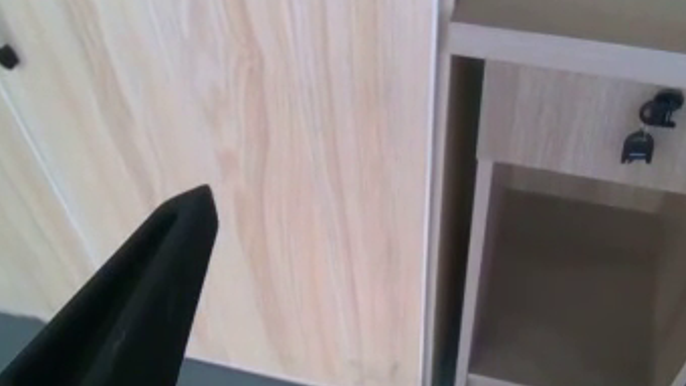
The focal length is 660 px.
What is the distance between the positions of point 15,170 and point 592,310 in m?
0.789

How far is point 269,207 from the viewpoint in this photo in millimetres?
699

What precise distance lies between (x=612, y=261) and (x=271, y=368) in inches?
21.67

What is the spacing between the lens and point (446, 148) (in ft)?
1.963

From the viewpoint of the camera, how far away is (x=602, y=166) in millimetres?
562

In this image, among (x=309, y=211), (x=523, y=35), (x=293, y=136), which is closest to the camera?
(x=523, y=35)

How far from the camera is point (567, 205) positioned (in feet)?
3.578

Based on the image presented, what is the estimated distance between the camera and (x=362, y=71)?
55.3cm

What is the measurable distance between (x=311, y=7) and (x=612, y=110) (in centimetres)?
25.1

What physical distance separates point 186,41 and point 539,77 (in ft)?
0.963

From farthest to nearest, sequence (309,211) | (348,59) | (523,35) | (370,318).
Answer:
(370,318)
(309,211)
(348,59)
(523,35)

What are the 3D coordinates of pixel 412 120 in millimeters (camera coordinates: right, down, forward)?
(61, -62, 573)

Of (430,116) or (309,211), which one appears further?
(309,211)

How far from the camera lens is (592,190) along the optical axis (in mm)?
1075

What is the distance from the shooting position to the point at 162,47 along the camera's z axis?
589 millimetres

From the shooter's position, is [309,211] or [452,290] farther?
[452,290]

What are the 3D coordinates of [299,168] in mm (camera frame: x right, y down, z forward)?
(-40, -22, 649)

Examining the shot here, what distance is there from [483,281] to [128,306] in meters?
0.727

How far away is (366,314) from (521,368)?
0.913 feet

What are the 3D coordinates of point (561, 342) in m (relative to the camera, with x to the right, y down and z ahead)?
(0.321, 0.219, 0.937)

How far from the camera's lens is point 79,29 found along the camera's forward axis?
0.600 meters

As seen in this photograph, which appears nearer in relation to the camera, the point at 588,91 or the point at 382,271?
the point at 588,91

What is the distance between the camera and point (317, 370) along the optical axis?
3.026 ft
